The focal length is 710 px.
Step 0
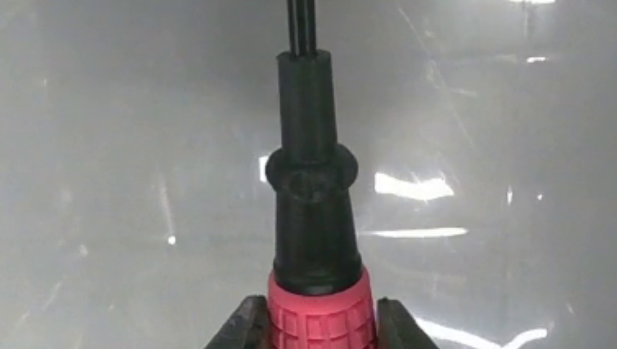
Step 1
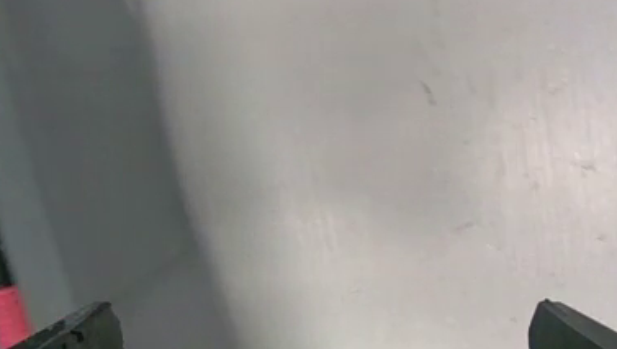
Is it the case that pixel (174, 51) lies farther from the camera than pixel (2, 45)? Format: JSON {"value": true}
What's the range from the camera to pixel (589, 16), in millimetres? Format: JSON {"value_mm": 333}
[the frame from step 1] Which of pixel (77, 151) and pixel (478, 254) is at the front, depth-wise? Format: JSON {"value": "pixel (77, 151)"}
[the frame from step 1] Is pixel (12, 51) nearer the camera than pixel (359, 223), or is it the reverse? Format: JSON {"value": "pixel (12, 51)"}
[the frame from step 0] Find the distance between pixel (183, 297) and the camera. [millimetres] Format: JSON {"value_mm": 226}
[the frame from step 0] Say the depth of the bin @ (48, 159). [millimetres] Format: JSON {"value_mm": 208}
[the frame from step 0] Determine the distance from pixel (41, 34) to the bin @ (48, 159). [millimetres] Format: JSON {"value_mm": 36}
